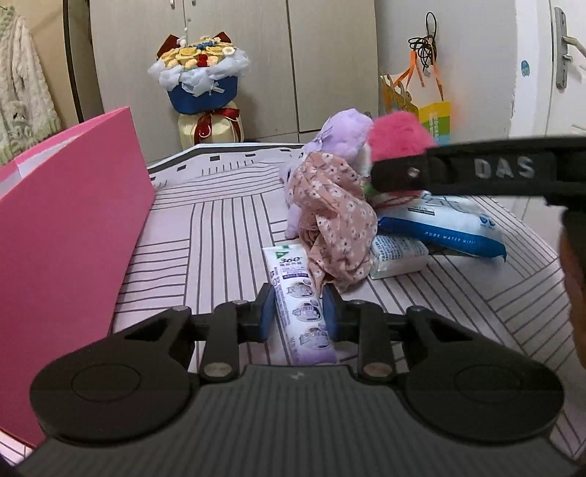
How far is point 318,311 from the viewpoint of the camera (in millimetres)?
141

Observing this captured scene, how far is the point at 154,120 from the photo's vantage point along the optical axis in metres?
0.817

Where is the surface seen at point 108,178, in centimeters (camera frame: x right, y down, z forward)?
(-14.6, -3.8, 17.6)

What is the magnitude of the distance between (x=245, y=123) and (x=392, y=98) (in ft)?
1.686

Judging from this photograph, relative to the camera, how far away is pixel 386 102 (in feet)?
2.518

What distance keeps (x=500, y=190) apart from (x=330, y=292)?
0.288 feet

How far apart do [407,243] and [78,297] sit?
21.0 centimetres

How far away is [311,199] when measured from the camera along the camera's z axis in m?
0.146

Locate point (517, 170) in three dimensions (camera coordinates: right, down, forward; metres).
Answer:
(0.070, -0.018, 0.064)

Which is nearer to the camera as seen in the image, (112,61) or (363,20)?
(112,61)

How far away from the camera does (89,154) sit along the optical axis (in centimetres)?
14.6

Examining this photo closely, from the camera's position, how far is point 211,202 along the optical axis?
27.6 cm

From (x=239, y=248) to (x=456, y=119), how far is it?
674mm

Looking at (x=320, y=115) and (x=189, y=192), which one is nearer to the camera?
(x=189, y=192)

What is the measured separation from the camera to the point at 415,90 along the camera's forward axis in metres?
0.594

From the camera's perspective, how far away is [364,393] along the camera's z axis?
0.168 ft

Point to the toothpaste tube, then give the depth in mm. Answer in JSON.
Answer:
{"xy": [302, 305], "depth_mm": 144}
